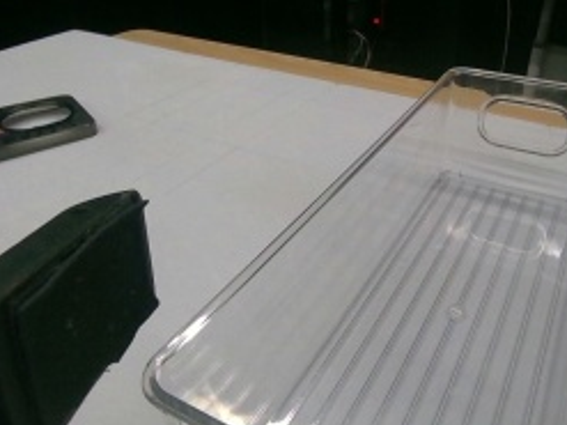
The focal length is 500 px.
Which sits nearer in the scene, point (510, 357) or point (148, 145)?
point (510, 357)

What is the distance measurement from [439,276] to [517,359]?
5.8 centimetres

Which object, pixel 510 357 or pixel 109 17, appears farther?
pixel 109 17

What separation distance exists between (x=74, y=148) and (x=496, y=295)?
32.0 centimetres

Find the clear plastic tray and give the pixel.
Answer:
(407, 297)

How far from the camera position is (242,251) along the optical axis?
0.282 meters

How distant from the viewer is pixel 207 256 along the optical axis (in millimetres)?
280

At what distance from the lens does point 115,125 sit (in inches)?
16.86

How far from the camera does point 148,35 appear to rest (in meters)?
0.735

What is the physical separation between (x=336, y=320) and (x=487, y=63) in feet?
5.517

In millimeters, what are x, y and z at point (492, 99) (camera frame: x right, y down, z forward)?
(124, -67, 280)

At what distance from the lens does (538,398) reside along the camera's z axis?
0.621 feet

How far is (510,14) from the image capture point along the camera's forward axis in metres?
1.516

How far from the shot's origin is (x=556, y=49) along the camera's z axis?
1.489 meters

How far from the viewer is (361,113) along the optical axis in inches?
16.67

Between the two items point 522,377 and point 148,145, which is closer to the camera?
point 522,377

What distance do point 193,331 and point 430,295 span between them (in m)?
0.134

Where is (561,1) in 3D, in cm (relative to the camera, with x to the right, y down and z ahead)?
(85.9, -65.6, 141.6)
